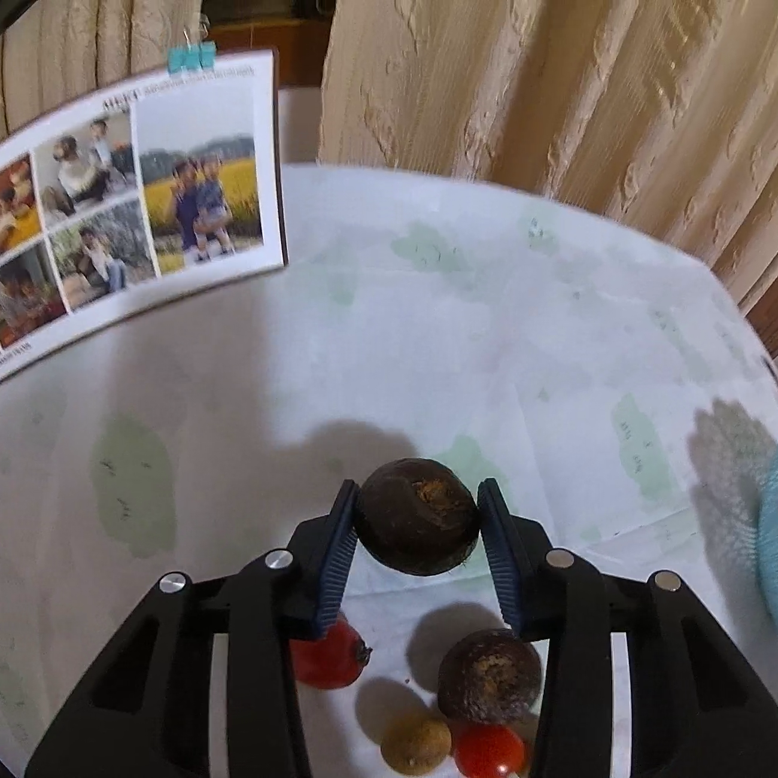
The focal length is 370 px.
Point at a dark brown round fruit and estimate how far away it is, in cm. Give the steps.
Position in the image: (418, 517)
Edges: (358, 503), (478, 529)
Span in the image = sqrt((478 - 358)^2 + (529 - 503)^2) = 123 px
True span ≈ 3.7 cm
Depth = focal length * true span / span in the image = 370 * 3.7 / 123 = 11.1 cm
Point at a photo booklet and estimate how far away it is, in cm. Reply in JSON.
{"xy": [139, 195], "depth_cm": 13.3}
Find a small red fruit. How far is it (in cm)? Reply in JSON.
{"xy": [334, 660], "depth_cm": 9.3}
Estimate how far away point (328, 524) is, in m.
0.090
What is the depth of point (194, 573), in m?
0.114
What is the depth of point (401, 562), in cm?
10.2
